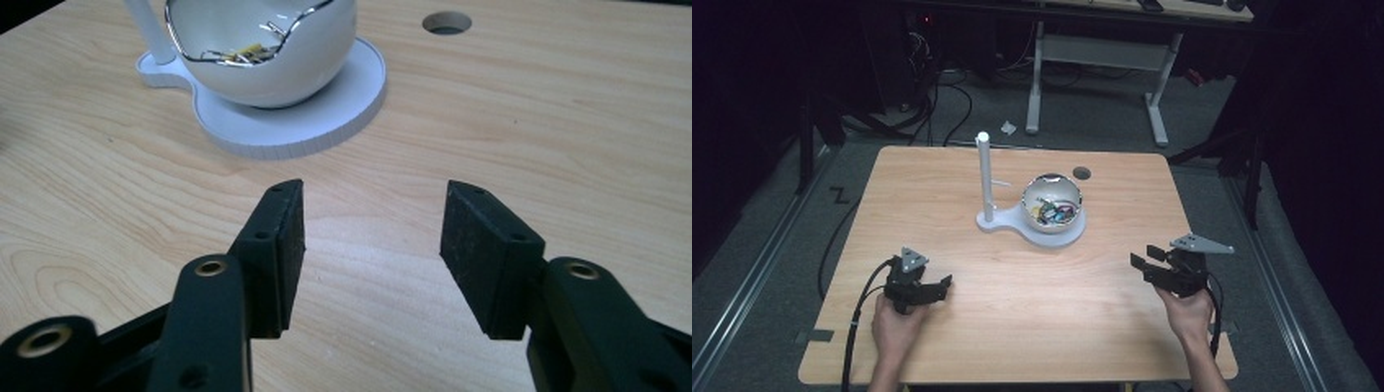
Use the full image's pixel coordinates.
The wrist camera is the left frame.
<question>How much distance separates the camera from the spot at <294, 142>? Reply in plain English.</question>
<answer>The estimated depth of the spot at <294, 142> from the camera is 259 millimeters.</answer>
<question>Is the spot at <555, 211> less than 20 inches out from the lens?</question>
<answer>yes</answer>
